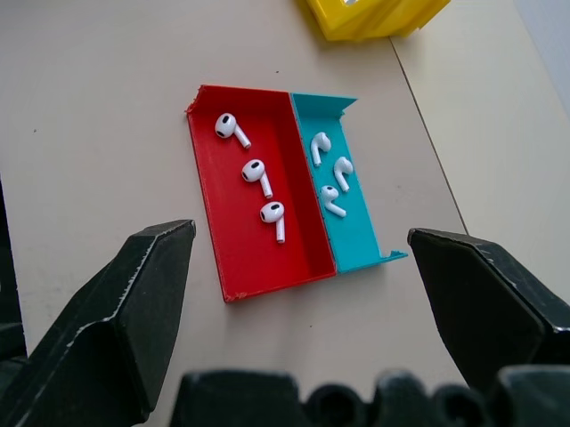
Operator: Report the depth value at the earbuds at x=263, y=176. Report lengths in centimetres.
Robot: Approx. 26 centimetres.
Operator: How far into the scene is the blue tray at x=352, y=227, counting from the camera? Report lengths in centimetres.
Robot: Approx. 30 centimetres.
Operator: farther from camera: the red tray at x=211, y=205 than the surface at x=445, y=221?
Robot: No.
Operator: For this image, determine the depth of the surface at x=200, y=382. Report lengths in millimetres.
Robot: Approx. 51 millimetres.
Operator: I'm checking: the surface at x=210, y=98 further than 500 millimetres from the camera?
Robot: No.
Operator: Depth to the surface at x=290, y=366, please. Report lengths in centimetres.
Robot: Approx. 23 centimetres.
